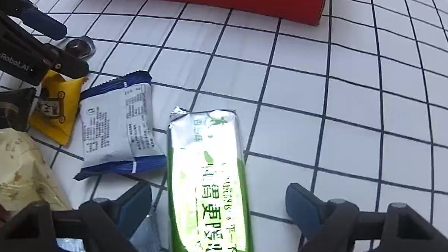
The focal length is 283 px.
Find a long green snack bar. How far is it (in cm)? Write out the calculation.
Location: (208, 189)
Endpoints: (168, 189), (246, 185)
Apparent size = √((246 − 168)² + (189 − 185)²) = 78 px
True size ≈ 4.4 cm
Depth = focal length × true size ÷ apparent size = 283 × 4.4 ÷ 78 = 16.0 cm
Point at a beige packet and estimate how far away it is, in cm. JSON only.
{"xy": [13, 166], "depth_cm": 13.8}
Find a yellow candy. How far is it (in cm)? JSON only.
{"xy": [55, 105], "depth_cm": 19.5}
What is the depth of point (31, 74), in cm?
15.7
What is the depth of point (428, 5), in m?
0.253
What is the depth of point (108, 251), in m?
0.061
